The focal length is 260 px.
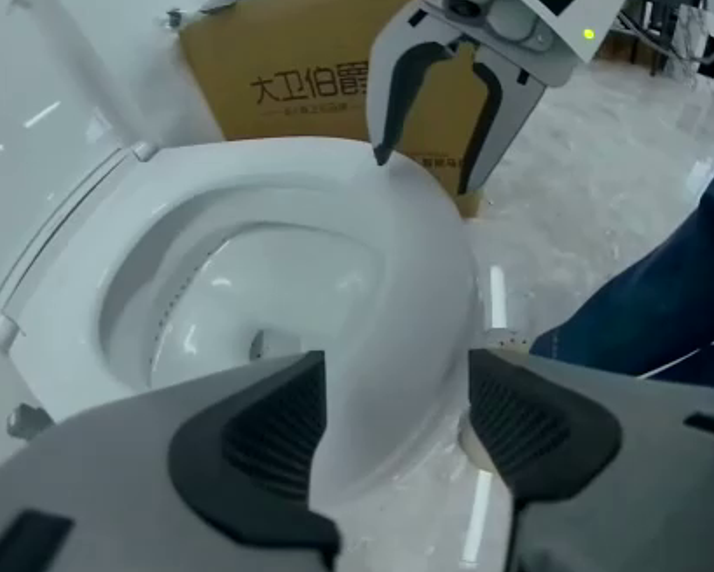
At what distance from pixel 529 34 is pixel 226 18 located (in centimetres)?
69.4

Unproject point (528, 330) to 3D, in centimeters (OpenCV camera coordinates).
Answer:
(36.8, 11.2, 51.2)

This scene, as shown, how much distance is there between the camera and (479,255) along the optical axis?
0.621 m

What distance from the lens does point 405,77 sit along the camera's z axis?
13.5 centimetres

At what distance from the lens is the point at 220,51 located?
0.469m

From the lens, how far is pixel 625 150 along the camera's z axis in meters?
0.656

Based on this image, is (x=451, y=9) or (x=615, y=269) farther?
(x=615, y=269)

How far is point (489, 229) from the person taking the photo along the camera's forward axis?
25.51 inches

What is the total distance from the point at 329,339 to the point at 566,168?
95.4 centimetres

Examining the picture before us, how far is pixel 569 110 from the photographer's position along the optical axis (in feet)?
2.761

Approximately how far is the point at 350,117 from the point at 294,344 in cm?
50.3

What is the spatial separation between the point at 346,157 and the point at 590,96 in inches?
67.67

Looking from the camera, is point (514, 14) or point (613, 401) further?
point (514, 14)

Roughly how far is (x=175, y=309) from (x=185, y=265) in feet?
0.212

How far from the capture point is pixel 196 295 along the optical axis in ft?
1.281

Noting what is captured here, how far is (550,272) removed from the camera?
1.805 ft

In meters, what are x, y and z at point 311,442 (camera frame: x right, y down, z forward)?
(-0.017, 0.056, 0.091)

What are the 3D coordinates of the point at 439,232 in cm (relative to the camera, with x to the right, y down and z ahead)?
(5.6, -3.6, 17.3)

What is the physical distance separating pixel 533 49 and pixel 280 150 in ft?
0.792

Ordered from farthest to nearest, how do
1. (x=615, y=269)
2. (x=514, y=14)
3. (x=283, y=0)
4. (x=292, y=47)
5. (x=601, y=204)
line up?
(x=601, y=204)
(x=615, y=269)
(x=292, y=47)
(x=283, y=0)
(x=514, y=14)

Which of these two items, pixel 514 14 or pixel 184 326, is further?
pixel 184 326

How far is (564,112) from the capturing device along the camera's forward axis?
0.841m

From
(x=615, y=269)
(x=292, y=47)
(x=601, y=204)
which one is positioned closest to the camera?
(x=292, y=47)
